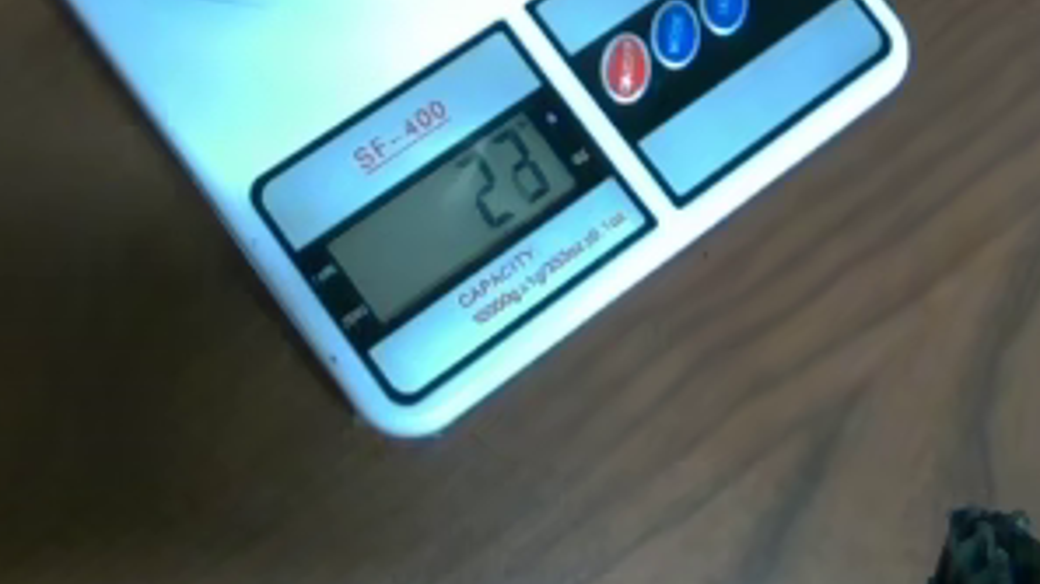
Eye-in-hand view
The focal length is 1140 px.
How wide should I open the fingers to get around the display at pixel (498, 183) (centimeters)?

~2 cm.

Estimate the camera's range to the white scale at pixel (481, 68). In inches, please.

~10 in.

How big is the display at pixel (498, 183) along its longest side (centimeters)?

~5 cm.

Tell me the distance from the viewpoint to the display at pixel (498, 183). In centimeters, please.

~24 cm.

